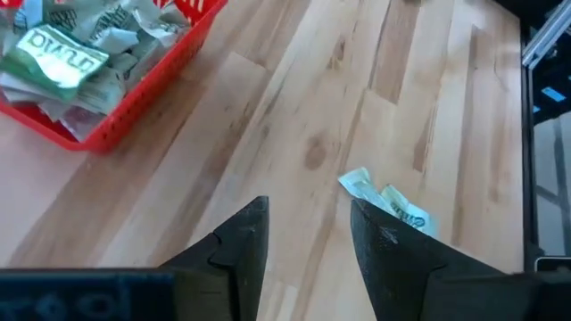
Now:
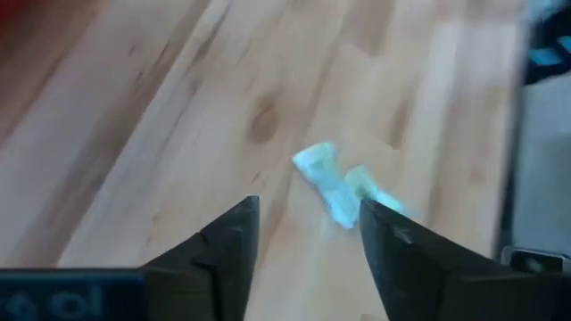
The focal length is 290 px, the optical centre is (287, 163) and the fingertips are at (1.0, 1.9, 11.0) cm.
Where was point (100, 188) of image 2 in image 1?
[210, 199]
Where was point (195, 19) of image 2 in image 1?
[264, 87]
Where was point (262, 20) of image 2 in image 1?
[308, 86]
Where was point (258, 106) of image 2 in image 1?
[309, 143]
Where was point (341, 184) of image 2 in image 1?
[378, 199]
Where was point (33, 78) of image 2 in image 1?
[172, 129]
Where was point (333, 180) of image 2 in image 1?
[372, 196]
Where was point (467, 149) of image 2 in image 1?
[486, 173]
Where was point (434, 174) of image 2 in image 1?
[457, 192]
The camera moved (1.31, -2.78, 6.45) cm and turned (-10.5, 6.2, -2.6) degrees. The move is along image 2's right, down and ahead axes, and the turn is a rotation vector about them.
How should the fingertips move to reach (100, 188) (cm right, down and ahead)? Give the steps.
In image 1: (210, 199)
Lens distortion: small
Corrected for the turn = (210, 199) rotated by (10.5, -6.2, 2.6) degrees = (175, 142)
Disparity in x = 175 − 100 = 75 px
Pixels from centre = 175 − 287 = -112 px
Depth = (focal length × move right − pixels from centre × move ahead) ÷ disparity = (290 × 1.31 − (-112) × 6.45) ÷ 75 = (379.9 − (-722.4)) ÷ 75 = 1102.3 ÷ 75 = 14.7 cm
Right of the camera = (x − centre x) × depth ÷ focal length = (100 − 287) × 14.7 ÷ 290 = -9.5 cm
Down from the camera = (y − centre y) × depth ÷ focal length = (188 − 163) × 14.7 ÷ 290 = 1.3 cm
Offset = (right, down, depth) − fingertips = (-9.5, 1.3, 14.7) − (1.0, 1.9, 11.0) = (-10.5, -0.6, 3.7) cm
Between the fingers? no
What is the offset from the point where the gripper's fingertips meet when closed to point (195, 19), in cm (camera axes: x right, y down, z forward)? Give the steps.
In image 1: (264, 87)
Lens distortion: small
Corrected for the turn = (264, 87) rotated by (10.5, -6.2, 2.6) degrees = (234, 23)
Disparity in x = 234 − 195 = 39 px
Pixels from centre = 234 − 287 = -53 px
Depth = (focal length × move right − pixels from centre × move ahead) ÷ disparity = (290 × 1.31 − (-53) × 6.45) ÷ 39 = (379.9 − (-341.85)) ÷ 39 = 721.75 ÷ 39 = 18.5 cm
Right of the camera = (x − centre x) × depth ÷ focal length = (195 − 287) × 18.5 ÷ 290 = -5.9 cm
Down from the camera = (y − centre y) × depth ÷ focal length = (19 − 163) × 18.5 ÷ 290 = -9.2 cm
Offset = (right, down, depth) − fingertips = (-5.9, -9.2, 18.5) − (1.0, 1.9, 11.0) = (-6.9, -11.1, 7.5) cm
Between the fingers? no
